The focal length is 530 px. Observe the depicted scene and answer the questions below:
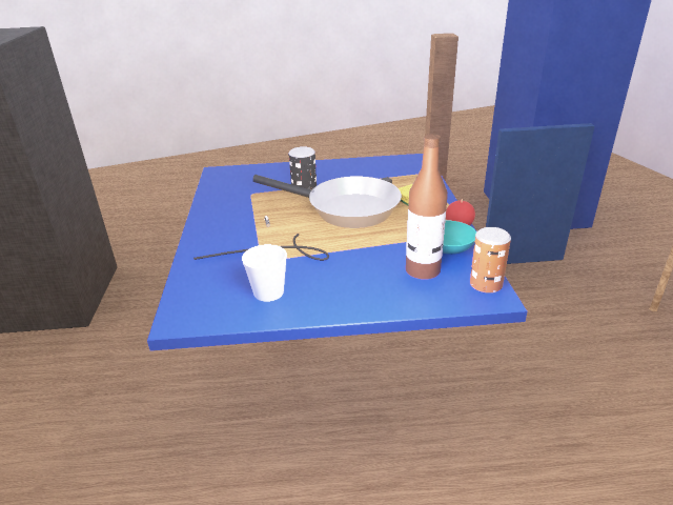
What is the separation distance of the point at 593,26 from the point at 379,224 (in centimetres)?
168.6

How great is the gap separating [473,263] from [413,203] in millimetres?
172

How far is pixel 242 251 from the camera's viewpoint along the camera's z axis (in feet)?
4.04

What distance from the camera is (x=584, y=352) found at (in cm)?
206.3

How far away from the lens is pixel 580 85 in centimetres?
244.8

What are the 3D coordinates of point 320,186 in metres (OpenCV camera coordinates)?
(-0.044, -0.179, 1.433)

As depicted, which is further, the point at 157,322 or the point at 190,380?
the point at 190,380

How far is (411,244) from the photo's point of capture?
1.09 metres

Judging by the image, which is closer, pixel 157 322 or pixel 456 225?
pixel 157 322

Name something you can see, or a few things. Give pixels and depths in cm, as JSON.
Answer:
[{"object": "can", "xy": [489, 260], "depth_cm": 102.7}, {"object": "pan", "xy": [346, 199], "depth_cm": 144.5}, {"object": "bowl", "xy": [457, 237], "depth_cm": 124.4}]

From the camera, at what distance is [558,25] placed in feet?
7.54

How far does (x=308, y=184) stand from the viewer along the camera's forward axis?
4.894 ft

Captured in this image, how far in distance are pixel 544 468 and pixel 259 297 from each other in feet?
3.74

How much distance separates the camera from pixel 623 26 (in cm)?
232.5

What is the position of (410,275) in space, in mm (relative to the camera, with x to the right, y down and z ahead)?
(159, 49, 1132)

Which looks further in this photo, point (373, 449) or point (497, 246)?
point (373, 449)

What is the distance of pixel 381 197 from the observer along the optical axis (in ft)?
4.73

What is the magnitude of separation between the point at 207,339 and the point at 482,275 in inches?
21.67
